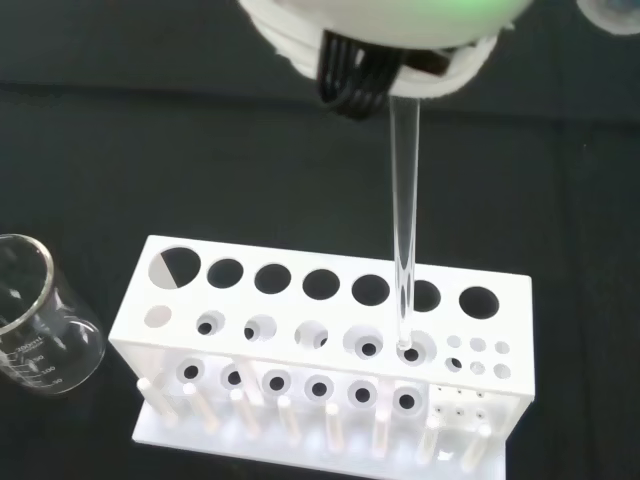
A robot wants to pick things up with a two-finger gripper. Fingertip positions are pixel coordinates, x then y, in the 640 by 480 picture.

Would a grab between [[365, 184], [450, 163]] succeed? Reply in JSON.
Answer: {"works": true}

